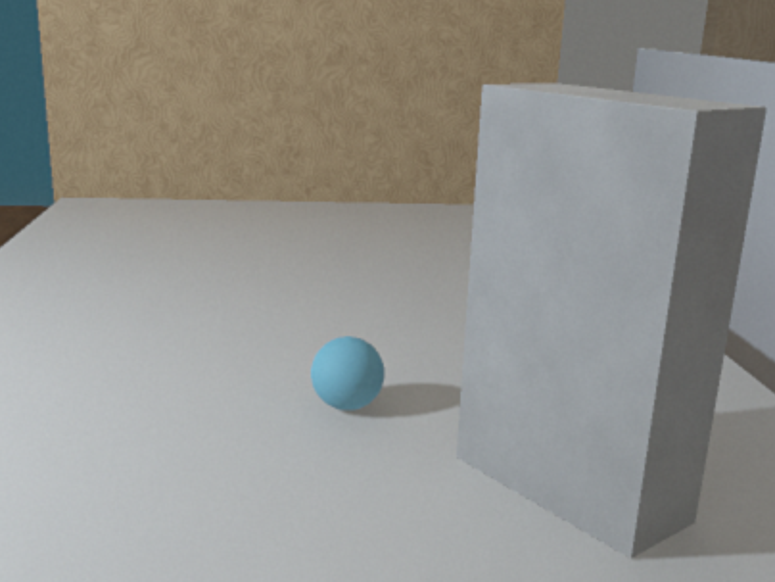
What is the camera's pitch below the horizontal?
Approximately 17°.
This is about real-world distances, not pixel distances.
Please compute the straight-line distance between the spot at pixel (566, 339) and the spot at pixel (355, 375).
Approximately 19 cm.
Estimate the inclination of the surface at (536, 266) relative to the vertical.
Approximately 0°.
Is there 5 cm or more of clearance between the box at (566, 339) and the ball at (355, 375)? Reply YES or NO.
YES.
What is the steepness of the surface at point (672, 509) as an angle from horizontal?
Approximately 90°.
